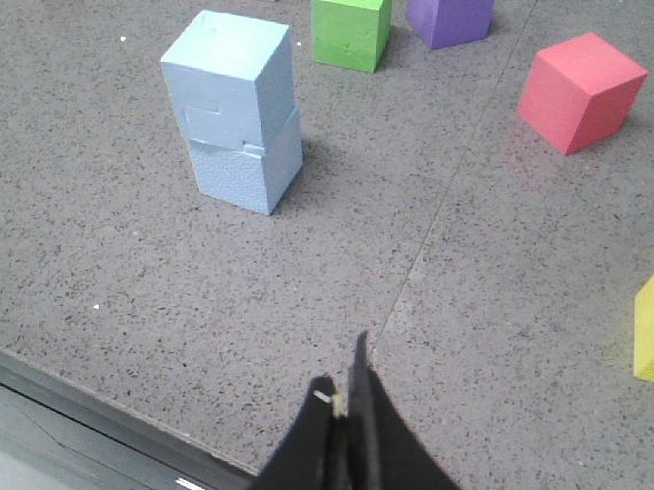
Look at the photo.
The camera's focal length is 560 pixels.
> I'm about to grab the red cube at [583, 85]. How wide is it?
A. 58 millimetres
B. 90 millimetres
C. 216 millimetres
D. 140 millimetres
B
